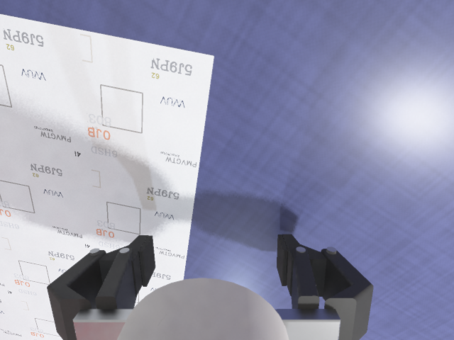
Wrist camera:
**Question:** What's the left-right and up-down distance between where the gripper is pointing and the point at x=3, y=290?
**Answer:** 177 mm to the left / 64 mm down

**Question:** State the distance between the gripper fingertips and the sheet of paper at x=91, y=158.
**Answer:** ~89 mm

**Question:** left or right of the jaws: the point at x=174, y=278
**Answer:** Left

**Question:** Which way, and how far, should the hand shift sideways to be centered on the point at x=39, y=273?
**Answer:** 137 mm to the left

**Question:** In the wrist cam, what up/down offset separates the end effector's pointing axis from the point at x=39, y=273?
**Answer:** 41 mm down

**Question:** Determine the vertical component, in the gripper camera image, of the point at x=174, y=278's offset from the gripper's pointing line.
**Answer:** 36 mm down

